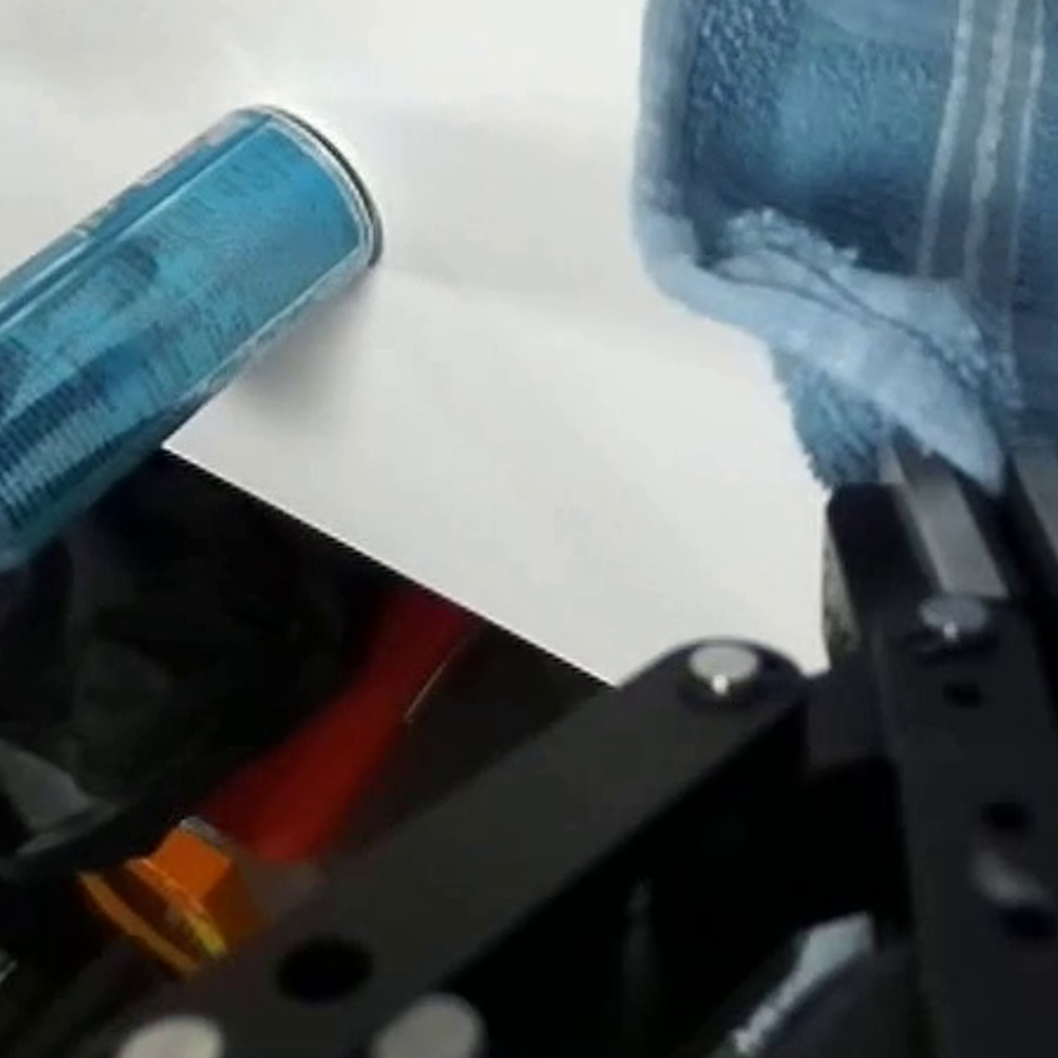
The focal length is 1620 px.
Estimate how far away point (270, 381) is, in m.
0.632
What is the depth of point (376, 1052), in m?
0.085
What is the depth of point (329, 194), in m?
0.493
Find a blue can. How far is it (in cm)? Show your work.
Position in the image: (74, 364)
Opposite edges: (31, 257), (171, 432)
Size in the image = √((171 − 31)² + (432 − 257)²) = 224 px
Physical size ≈ 6.2 cm
Depth = focal length × physical size ÷ size in the image = 1620 × 6.2 ÷ 224 = 44.8 cm
